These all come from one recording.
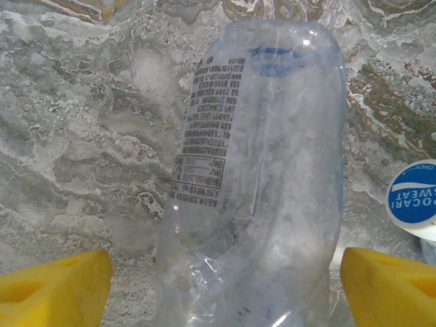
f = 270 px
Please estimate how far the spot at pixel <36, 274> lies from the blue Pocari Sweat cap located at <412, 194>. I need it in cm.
13.1 cm.
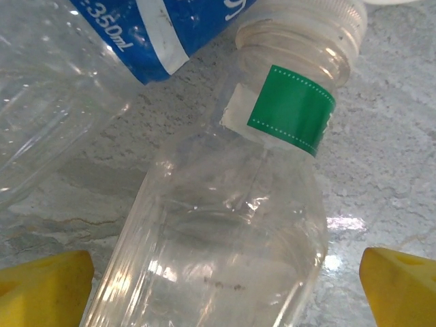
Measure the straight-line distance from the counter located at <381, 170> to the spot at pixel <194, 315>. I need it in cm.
11.3 cm.
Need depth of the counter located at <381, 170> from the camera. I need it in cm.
12.5 cm.
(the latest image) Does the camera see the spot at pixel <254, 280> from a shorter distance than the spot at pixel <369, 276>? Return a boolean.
False
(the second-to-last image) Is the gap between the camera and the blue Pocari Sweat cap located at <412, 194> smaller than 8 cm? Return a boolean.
False
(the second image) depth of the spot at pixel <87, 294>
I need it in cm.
8.9 cm.
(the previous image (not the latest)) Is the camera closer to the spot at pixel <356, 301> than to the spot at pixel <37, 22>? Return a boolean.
True
